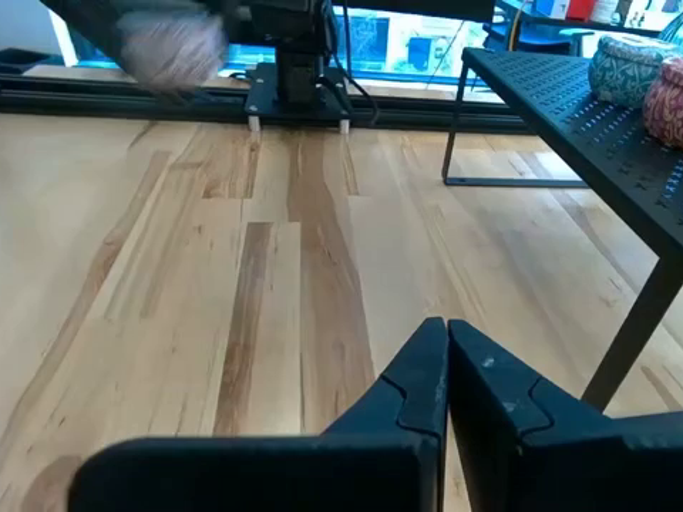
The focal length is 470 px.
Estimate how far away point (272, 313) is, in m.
0.31
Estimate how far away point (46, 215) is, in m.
0.37
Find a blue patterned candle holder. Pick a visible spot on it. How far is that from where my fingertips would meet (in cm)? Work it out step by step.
Where the fingertips would meet: at (453, 338), depth ≈ 10.9 cm
Blue patterned candle holder: at (629, 56), depth ≈ 30.8 cm
Forward = object depth - fingertip depth = 30.8 - 10.9 = 19.9 cm
Right of the fingertips ≈ 13.7 cm
Down from the fingertips ≈ -15.4 cm
Distance = √(forward² + right² + down²) = √(19.9² + 13.7² + (-15.4)²) = 28.7 cm
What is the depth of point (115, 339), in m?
0.28
